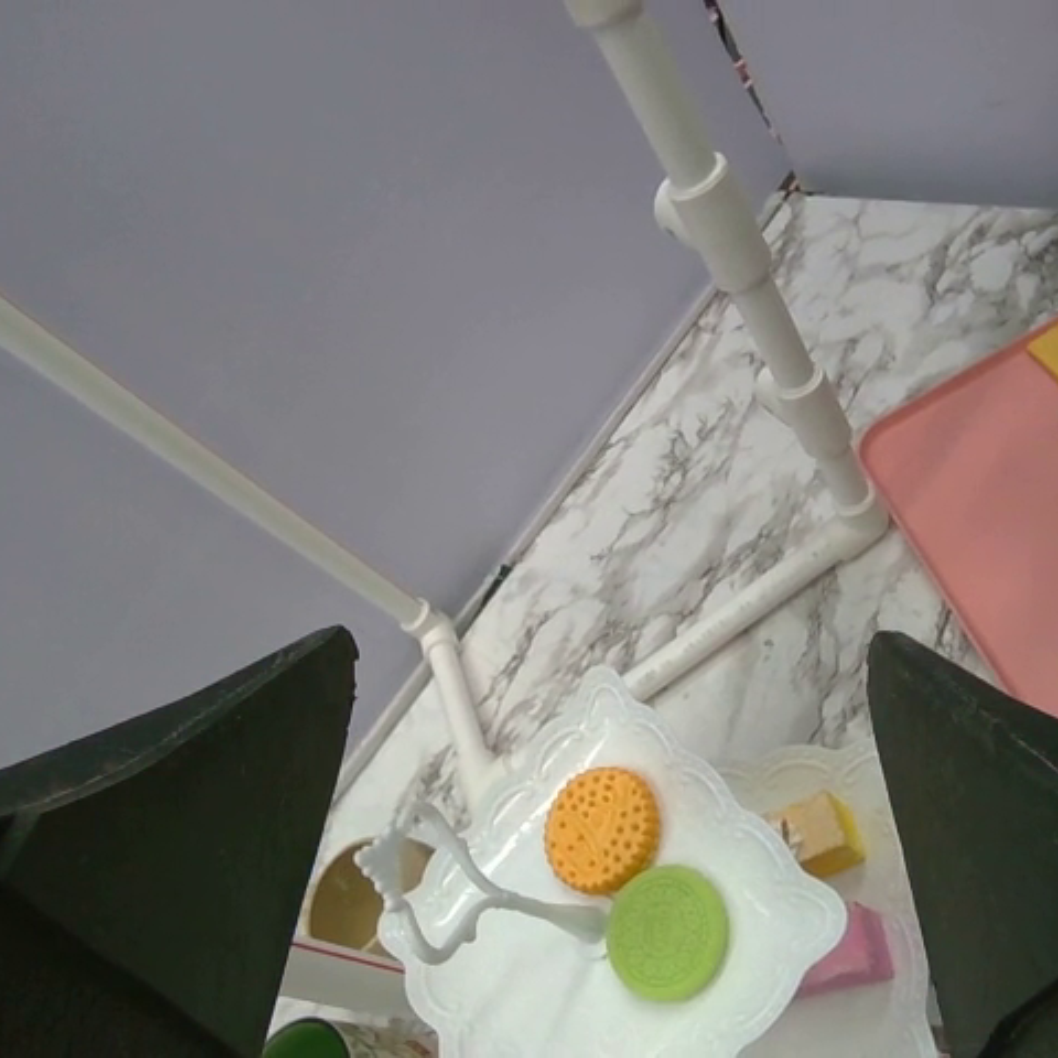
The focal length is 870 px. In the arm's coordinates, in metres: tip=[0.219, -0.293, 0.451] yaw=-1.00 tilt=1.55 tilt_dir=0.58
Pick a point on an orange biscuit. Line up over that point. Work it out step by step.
Orange biscuit: at (605, 816)
Where the gripper would land: (1014, 1031)
Gap right in the image ≈ -0.099 m
Gap up in the image ≈ 0.046 m
Image right, in the arm's axes = (cos(yaw), sin(yaw)) = (cos(-1.00), sin(-1.00)) = (0.540, -0.841)
Image up, in the arm's axes = (-sin(yaw), cos(yaw)) = (0.841, 0.540)
Move = gap right · image right + gap up · image up = -0.099 · (0.540, -0.841) + 0.046 · (0.841, 0.540) = (-0.015, 0.108) m
New position = tip + move = (0.219, -0.293) + (-0.015, 0.108) = (0.204, -0.185) m
Length of the move = √((-0.015)² + 0.108²) = 0.109 m
Lined up before moving (within 0.02 m)? 0.109 ≥ 0.02, so no
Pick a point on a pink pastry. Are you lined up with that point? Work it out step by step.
Pink pastry: at (858, 959)
Where the gripper would land: (1014, 1031)
Gap right in the image ≈ -0.036 m
Gap up in the image ≈ 0.009 m
Image right, in the arm's axes = (cos(yaw), sin(yaw)) = (cos(-1.00), sin(-1.00)) = (0.540, -0.841)
Image up, in the arm's axes = (-sin(yaw), cos(yaw)) = (0.841, 0.540)
Move = gap right · image right + gap up · image up = -0.036 · (0.540, -0.841) + 0.009 · (0.841, 0.540) = (-0.012, 0.035) m
New position = tip + move = (0.219, -0.293) + (-0.012, 0.035) = (0.207, -0.258) m
Length of the move = √((-0.012)² + 0.035²) = 0.037 m
Lined up (within 0.02 m)? 0.037 ≥ 0.02, so no
